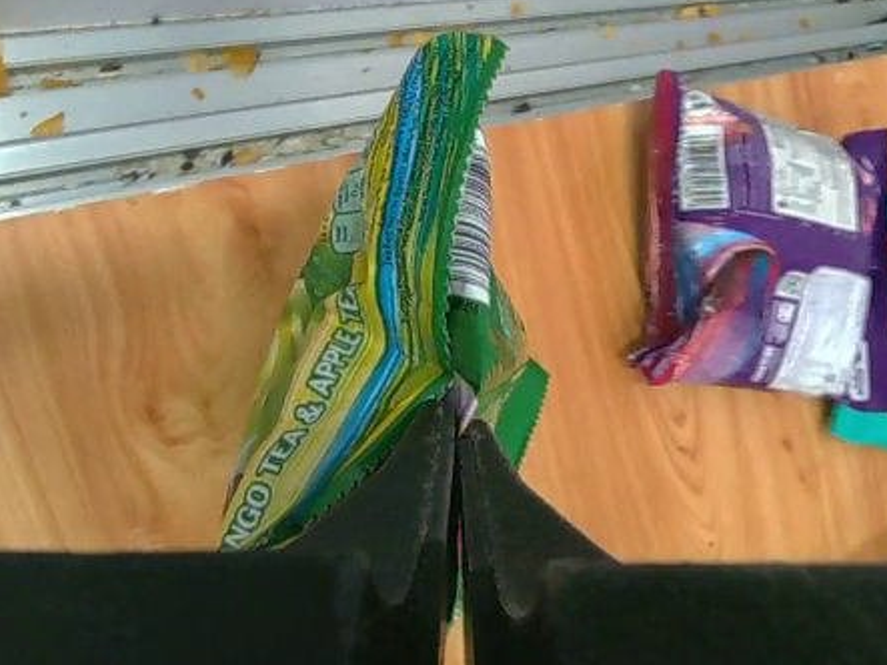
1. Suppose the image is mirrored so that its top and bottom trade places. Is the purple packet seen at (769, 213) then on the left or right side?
right
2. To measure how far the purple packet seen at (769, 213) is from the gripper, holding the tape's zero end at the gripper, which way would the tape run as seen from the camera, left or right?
right
